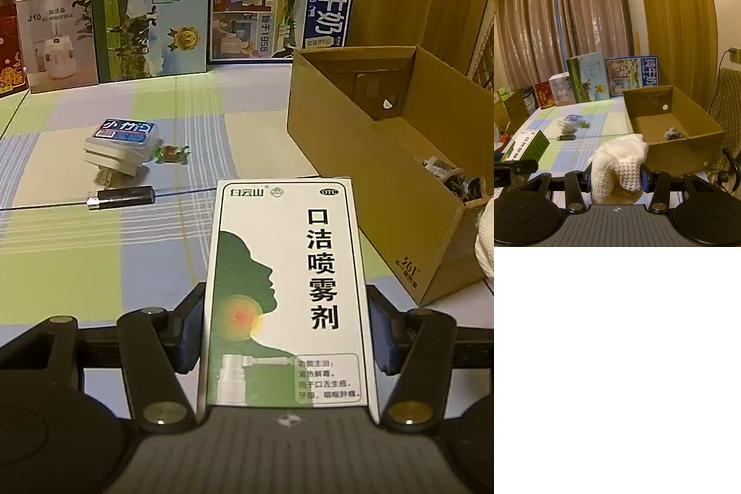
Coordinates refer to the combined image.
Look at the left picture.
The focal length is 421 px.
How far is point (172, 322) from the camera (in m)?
0.107
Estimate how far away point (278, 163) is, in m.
0.550
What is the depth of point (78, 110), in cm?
60.8
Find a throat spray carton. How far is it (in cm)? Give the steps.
Location: (285, 296)
Edges: (205, 296), (366, 299)
Apparent size = √((366 − 205)² + (299 − 296)²) = 161 px
Real size ≈ 5.2 cm
Depth = focal length × real size ÷ apparent size = 421 × 5.2 ÷ 161 = 13.6 cm
